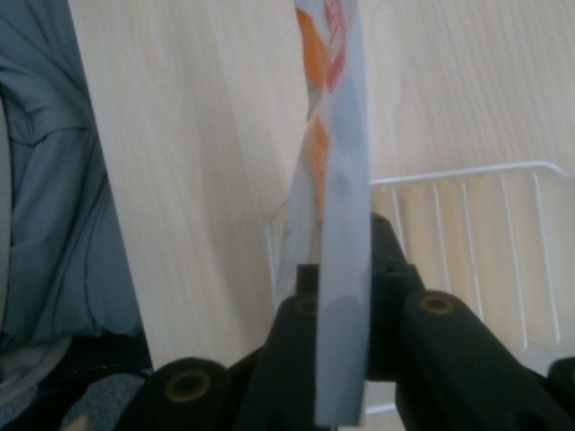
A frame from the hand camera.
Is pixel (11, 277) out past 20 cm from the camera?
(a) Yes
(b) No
(a)
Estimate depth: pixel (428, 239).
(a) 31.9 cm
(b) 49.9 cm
(a)
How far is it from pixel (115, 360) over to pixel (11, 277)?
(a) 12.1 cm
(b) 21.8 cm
(b)
